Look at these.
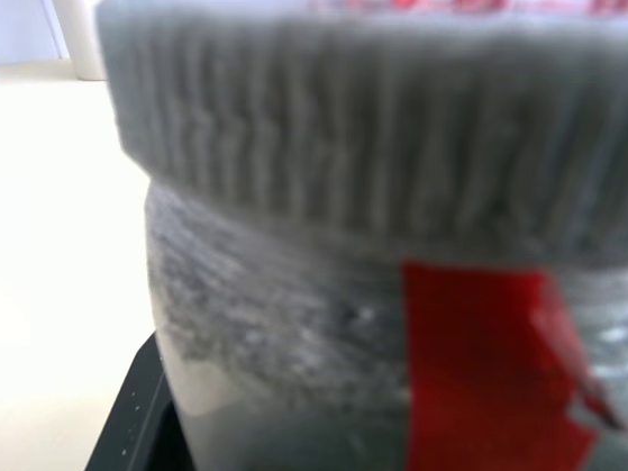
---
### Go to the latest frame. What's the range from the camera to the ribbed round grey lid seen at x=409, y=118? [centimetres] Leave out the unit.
5.4

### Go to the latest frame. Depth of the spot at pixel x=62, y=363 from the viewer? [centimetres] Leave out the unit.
15.3

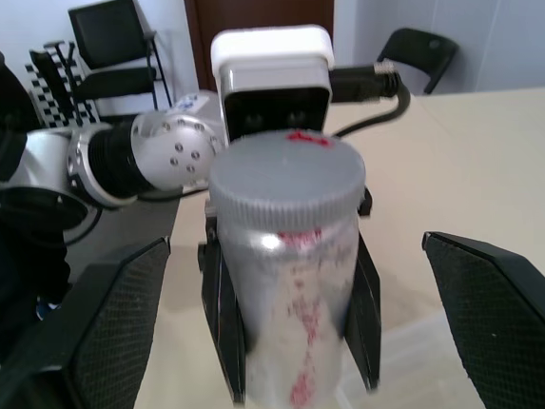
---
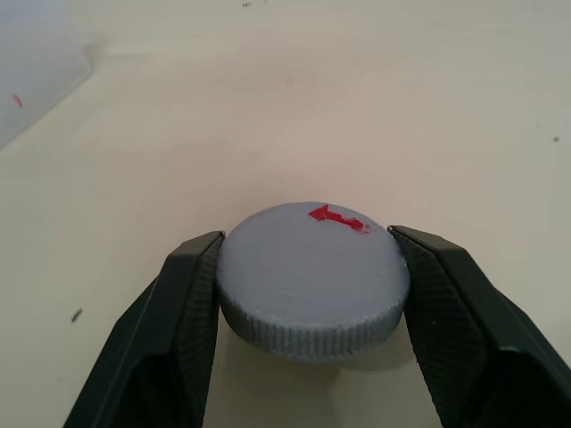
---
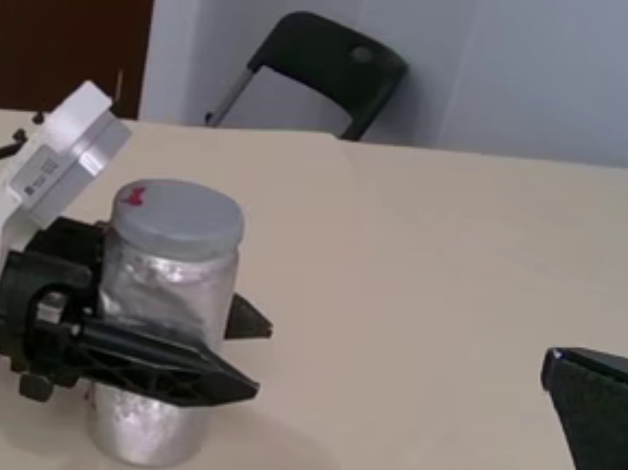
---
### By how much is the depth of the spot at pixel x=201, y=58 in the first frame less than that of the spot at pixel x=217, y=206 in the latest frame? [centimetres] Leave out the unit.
26.6

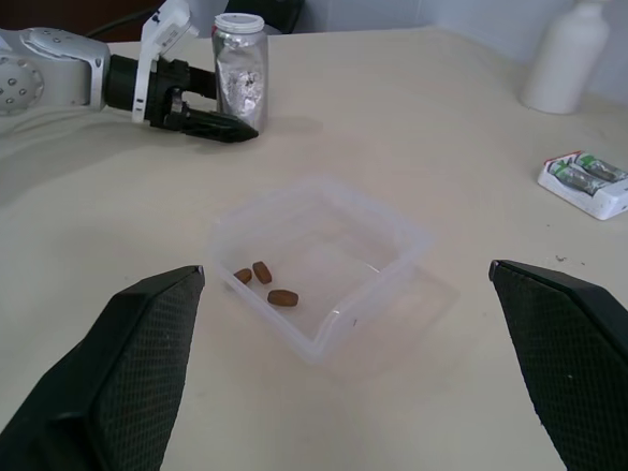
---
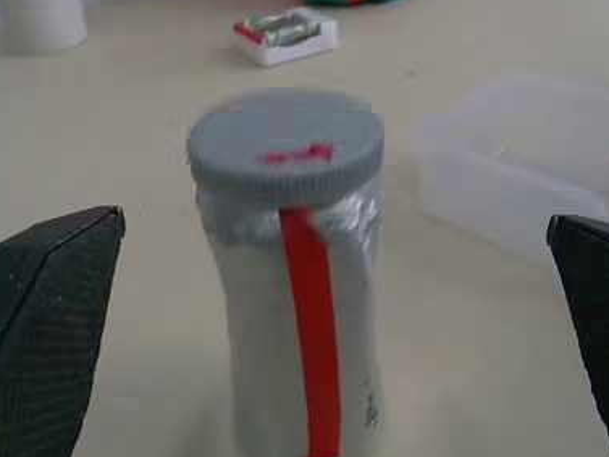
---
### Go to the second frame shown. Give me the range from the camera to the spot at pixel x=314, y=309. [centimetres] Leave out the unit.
11.0

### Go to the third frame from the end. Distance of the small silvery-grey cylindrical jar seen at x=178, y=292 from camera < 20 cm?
No.

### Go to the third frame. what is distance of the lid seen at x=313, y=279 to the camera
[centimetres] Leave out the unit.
8.0

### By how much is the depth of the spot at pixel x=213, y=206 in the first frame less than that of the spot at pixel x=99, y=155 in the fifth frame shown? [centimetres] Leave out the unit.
31.3

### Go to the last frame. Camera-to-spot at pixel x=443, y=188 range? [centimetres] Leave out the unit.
32.3

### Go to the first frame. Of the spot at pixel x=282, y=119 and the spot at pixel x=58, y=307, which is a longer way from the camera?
spot at pixel x=58, y=307

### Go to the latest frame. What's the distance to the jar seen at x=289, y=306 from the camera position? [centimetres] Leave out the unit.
16.8

